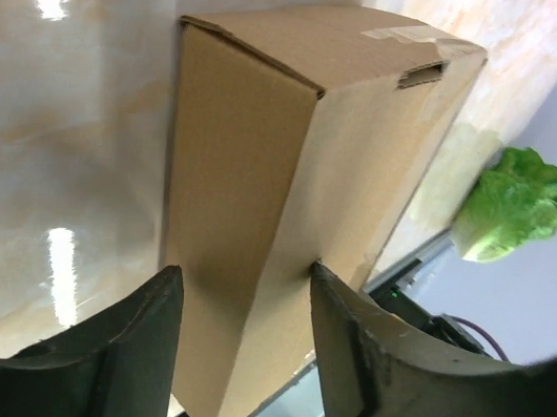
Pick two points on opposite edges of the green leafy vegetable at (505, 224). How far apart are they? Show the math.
True size: about 15.4 cm
Edges: (483, 261), (542, 163)
Size in the image = sqrt((542 - 483)^2 + (261 - 163)^2) = 114 px
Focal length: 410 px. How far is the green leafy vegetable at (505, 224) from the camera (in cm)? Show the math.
Distance from the camera = focal length * true size / size in the image = 410 * 15.4 / 114 = 55.4 cm
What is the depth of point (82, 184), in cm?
12.1
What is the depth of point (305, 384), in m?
0.56
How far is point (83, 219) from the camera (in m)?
0.13
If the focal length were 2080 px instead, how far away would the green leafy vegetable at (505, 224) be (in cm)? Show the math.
Distance from the camera = focal length * true size / size in the image = 2080 * 15.4 / 114 = 281.0 cm
